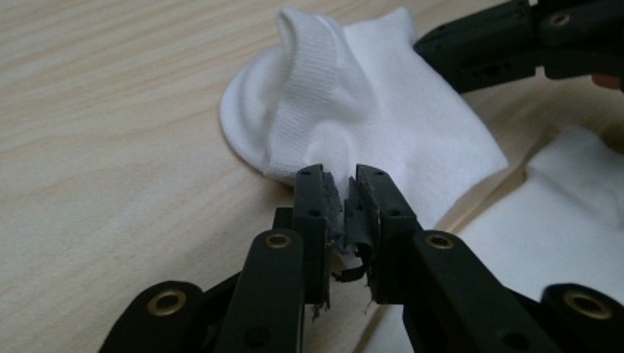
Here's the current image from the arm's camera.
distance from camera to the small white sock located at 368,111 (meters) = 0.106
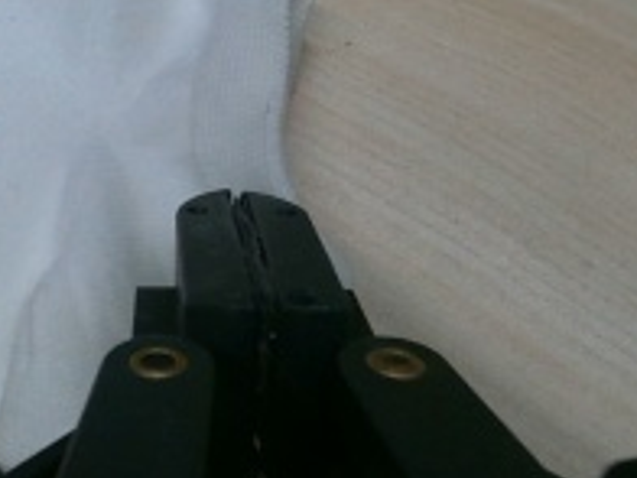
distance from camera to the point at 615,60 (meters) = 0.136
